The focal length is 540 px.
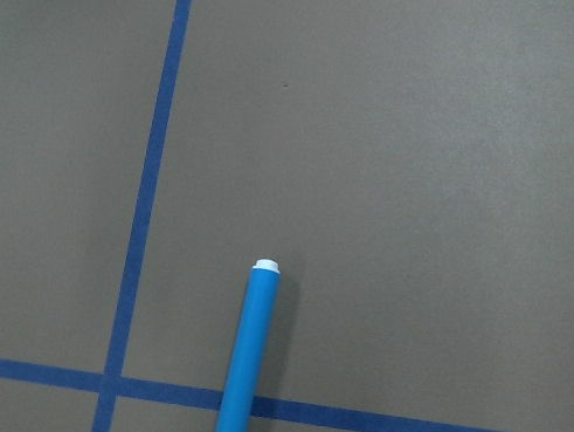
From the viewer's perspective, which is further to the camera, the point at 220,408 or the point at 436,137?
the point at 436,137

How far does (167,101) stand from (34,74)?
0.095 meters

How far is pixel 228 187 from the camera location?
1.036 feet

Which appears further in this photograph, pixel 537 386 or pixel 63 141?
pixel 63 141

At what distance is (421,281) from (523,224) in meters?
0.063

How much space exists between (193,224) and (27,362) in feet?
0.394

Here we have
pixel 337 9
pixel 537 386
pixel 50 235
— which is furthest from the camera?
pixel 337 9

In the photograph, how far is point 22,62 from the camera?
355 mm

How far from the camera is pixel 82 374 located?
29.0cm

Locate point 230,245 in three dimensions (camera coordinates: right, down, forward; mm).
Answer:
(-32, 17, 305)

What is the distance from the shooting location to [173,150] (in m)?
0.326

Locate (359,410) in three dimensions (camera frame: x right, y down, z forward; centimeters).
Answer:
(3.7, 9.9, 27.3)

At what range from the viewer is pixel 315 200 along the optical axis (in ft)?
1.012

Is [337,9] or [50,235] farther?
[337,9]

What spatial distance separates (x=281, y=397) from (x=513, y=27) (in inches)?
10.02

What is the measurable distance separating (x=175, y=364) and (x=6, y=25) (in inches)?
10.24

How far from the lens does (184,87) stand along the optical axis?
0.339 meters

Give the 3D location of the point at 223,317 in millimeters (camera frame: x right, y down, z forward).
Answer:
(-35, 56, 293)

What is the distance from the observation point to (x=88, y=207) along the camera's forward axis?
320 mm

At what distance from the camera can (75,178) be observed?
0.326 m

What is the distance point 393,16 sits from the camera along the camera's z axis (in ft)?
1.115

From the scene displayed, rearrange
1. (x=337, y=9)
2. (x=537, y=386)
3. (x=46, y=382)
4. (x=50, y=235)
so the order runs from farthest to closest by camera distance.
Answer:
1. (x=337, y=9)
2. (x=50, y=235)
3. (x=46, y=382)
4. (x=537, y=386)

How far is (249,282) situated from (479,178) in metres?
0.140
